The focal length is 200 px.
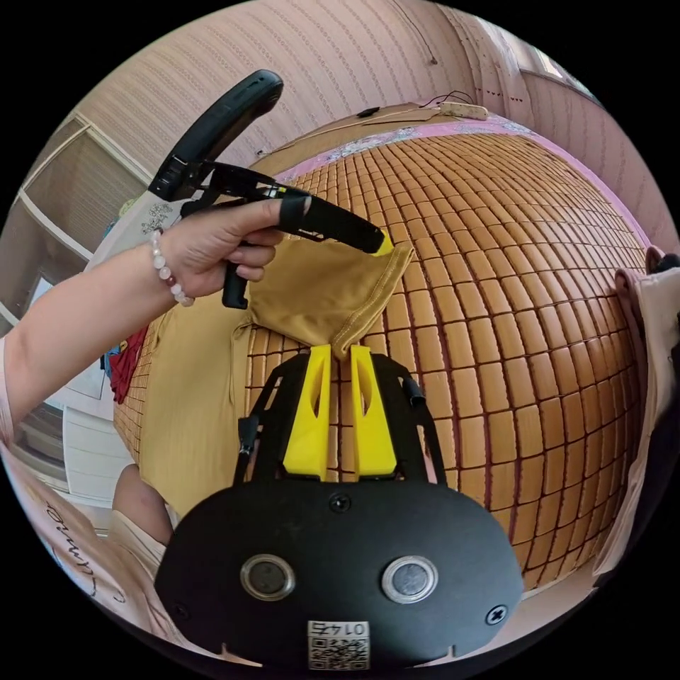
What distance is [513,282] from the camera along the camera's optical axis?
130 millimetres

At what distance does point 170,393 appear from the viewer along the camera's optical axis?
29.4cm

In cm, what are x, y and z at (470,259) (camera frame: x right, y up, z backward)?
(12.3, 8.2, -15.4)

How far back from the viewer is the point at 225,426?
0.209 meters

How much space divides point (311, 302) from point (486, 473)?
8.55 inches

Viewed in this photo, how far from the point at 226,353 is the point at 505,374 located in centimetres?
31.3

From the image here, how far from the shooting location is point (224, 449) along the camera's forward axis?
0.650ft

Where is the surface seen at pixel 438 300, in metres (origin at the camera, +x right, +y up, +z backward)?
(0.084, 0.039, -0.157)

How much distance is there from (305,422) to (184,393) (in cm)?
32.5

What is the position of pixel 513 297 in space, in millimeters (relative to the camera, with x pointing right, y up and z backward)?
(146, 41, -127)

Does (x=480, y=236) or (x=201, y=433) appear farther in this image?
(x=201, y=433)

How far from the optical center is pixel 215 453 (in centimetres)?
20.2

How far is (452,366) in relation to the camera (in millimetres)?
135

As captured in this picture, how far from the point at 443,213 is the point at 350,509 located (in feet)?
0.900

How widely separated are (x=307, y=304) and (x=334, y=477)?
0.554 ft

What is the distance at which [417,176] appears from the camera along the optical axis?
9.01 inches

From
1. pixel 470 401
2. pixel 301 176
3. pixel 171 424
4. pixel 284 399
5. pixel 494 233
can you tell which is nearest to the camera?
pixel 284 399

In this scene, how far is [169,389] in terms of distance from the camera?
0.300 m

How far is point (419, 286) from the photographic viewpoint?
0.169 meters

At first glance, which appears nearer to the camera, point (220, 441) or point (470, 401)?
point (470, 401)

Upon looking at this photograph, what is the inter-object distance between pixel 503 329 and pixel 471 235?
0.363 feet

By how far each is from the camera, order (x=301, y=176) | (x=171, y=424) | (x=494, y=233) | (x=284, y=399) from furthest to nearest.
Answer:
(x=301, y=176)
(x=171, y=424)
(x=494, y=233)
(x=284, y=399)

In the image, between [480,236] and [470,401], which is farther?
[480,236]
